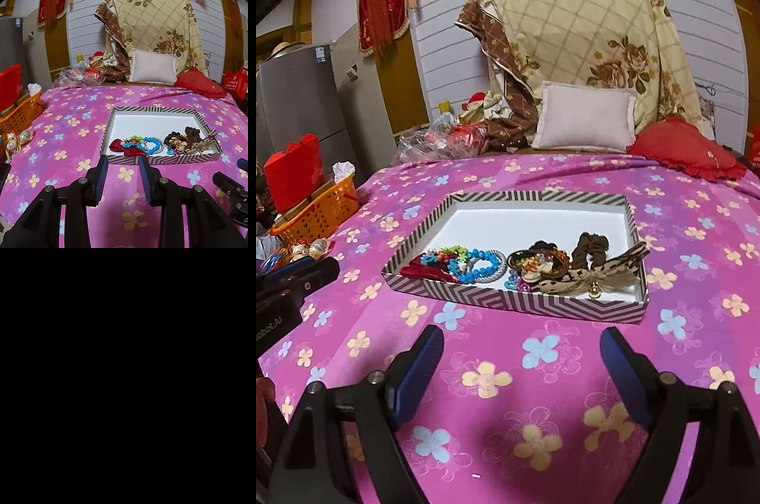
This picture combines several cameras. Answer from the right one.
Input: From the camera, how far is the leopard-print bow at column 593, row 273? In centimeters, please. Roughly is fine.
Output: 25cm.
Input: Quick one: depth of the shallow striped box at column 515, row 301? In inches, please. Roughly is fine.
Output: 9in.
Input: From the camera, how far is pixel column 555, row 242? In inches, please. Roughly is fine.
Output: 13in.
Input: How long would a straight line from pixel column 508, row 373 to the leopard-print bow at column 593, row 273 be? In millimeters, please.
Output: 137mm.
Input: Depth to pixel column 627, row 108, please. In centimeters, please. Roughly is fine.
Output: 75cm.
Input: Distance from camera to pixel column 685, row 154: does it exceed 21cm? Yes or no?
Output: Yes.
